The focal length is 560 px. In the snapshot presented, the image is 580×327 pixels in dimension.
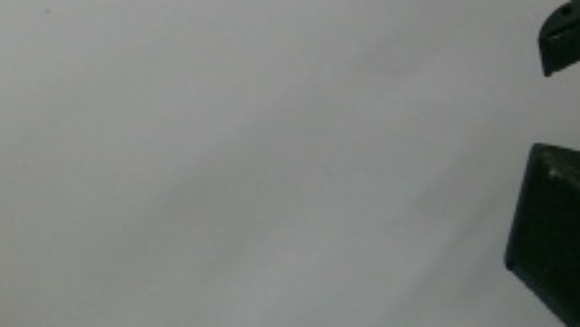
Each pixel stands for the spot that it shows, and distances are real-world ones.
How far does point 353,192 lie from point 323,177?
0.02 meters

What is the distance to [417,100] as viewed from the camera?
307 mm

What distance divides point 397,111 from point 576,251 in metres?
0.22

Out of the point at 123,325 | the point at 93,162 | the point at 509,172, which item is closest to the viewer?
the point at 123,325

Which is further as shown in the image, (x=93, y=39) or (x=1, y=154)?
(x=93, y=39)

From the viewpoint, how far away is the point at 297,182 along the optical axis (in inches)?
10.41

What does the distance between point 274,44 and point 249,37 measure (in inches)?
0.58

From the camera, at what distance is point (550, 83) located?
0.33m

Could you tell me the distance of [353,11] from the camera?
33.6 centimetres

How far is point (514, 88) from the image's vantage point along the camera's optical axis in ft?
1.07

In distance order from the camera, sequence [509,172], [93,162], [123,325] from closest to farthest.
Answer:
1. [123,325]
2. [93,162]
3. [509,172]

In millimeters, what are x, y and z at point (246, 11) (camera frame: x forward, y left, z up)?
(319, 26, 87)

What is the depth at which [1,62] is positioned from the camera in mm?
266

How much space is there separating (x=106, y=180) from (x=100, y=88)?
54 mm

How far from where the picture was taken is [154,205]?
24.3cm

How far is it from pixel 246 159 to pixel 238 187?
16 millimetres

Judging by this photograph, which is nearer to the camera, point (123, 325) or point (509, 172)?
point (123, 325)

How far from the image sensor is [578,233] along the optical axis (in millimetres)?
81

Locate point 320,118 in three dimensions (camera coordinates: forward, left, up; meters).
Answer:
(0.288, -0.014, 0.023)

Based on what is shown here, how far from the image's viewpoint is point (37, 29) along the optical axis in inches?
11.10

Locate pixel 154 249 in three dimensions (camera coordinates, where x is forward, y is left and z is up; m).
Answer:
(0.231, 0.058, -0.037)

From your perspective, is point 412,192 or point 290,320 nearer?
point 290,320

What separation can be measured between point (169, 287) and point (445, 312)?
0.385 feet
